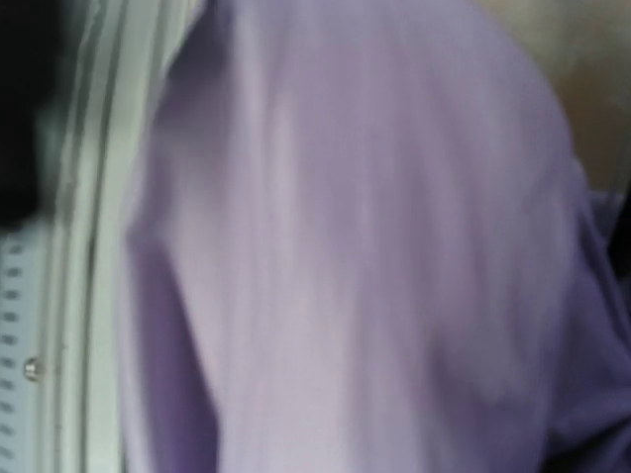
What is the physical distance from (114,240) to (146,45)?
75 mm

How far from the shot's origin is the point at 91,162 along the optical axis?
0.189 m

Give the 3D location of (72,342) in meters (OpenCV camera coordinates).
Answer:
(-0.094, 0.041, 0.182)

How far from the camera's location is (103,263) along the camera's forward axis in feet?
0.575

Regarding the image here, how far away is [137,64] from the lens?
18.1 cm

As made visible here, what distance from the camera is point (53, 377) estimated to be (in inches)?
7.36

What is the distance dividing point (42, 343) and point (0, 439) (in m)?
0.070

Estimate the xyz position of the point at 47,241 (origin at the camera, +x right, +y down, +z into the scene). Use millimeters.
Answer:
(-115, 2, 200)

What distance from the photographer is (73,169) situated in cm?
19.5

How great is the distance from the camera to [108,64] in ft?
0.634

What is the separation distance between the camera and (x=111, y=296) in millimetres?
170

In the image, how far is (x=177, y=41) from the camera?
6.64 inches

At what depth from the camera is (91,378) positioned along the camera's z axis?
17.3cm

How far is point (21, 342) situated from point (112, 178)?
0.094 meters

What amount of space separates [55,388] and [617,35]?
21.8 cm

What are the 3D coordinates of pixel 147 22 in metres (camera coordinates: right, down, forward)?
(-0.066, -0.084, 0.182)

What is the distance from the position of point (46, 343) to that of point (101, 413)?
1.83 inches

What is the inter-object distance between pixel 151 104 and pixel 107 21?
0.064 m
